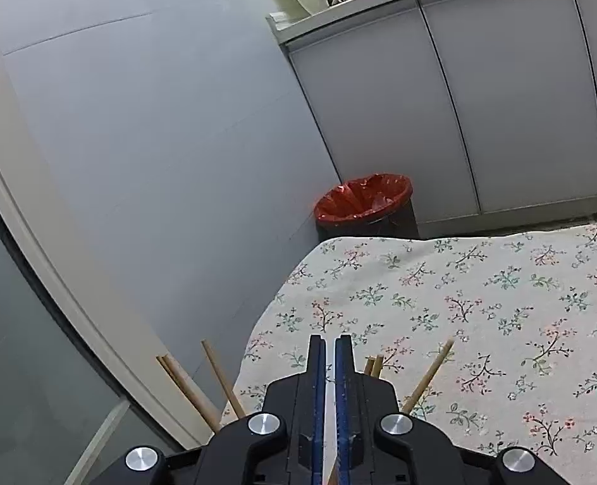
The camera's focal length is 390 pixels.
Work out how far the surface at (285, 447) is from the surface at (446, 82). Reply in plain English.
It comes to 1.004 m.

Camera-to-surface at (288, 14) range? Reply in plain English.
Estimated at 1.024 m.

Can you tell how far the surface at (569, 286) is from the camera? Reply in plain English.
Approximately 0.400 m.

From where this photo was taken, how far away is the surface at (446, 82)? Reply in plain English.
I'd estimate 0.889 m.

